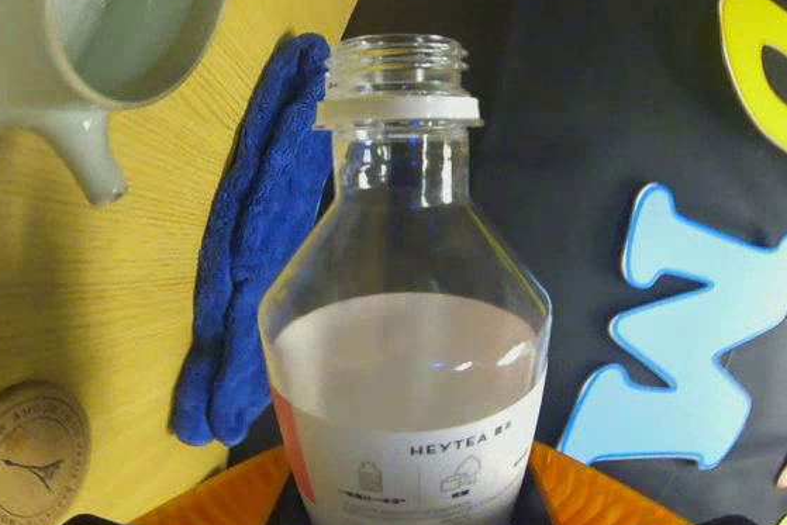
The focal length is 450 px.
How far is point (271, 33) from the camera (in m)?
0.287
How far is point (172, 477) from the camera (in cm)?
27.4
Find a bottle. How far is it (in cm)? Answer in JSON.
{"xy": [401, 304], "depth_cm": 7.8}
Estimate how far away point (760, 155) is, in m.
0.462
